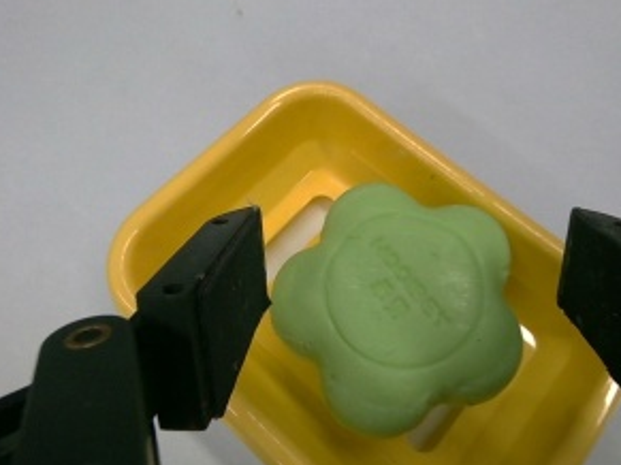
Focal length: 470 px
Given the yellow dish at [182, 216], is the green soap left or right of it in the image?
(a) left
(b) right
b
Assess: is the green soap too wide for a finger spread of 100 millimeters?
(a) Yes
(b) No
b
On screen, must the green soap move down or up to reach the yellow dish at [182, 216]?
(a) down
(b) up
b
